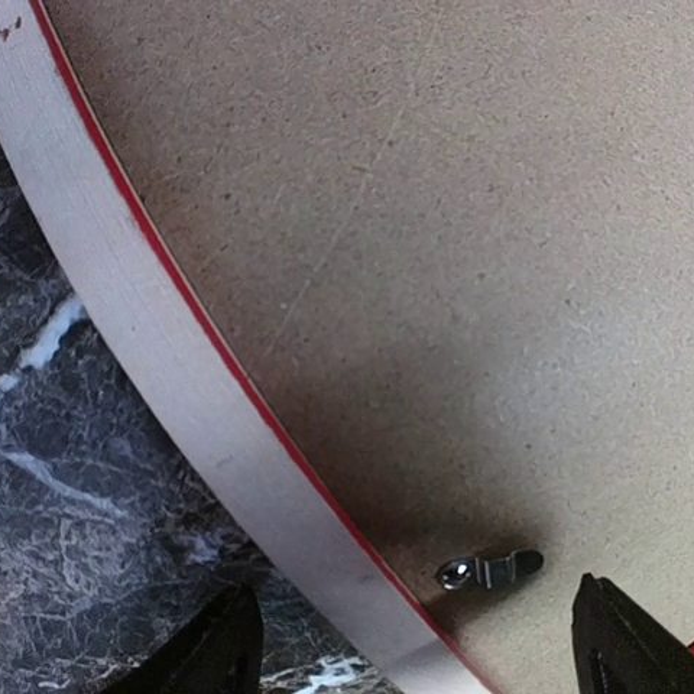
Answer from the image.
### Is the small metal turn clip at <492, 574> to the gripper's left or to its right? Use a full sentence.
Relative to the end effector, the small metal turn clip at <492, 574> falls on the right.

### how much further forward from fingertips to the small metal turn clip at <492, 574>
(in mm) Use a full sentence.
Along the tool axis, the small metal turn clip at <492, 574> sits beyond the tool tip by 12 millimeters.

